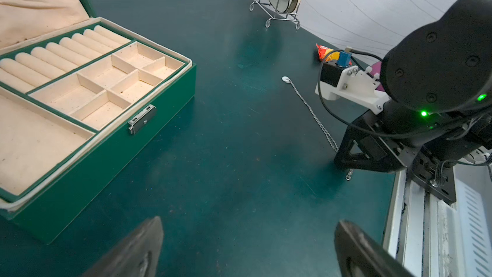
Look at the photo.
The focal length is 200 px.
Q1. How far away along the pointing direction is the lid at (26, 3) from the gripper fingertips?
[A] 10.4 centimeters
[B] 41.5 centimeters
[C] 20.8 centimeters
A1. [C]

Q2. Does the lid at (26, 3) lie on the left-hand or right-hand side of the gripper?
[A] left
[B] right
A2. [A]

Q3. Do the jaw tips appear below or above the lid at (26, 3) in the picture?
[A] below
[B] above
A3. [A]

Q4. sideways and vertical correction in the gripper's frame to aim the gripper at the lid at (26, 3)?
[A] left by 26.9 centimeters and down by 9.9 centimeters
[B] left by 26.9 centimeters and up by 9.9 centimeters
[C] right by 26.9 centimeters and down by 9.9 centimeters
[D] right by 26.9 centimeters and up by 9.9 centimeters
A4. [B]

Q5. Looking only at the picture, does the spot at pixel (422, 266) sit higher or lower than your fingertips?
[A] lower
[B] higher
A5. [A]

